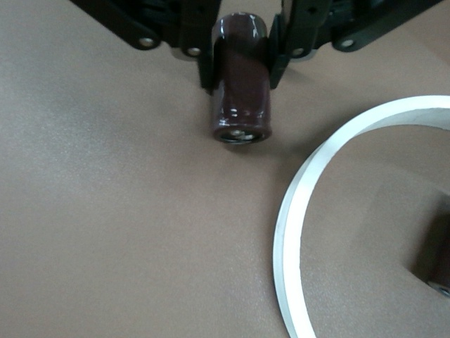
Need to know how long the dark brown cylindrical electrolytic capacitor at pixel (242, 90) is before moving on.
around 65 millimeters
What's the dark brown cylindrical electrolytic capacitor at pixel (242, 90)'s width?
around 27 millimeters
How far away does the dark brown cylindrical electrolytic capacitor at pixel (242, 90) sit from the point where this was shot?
around 129 millimeters
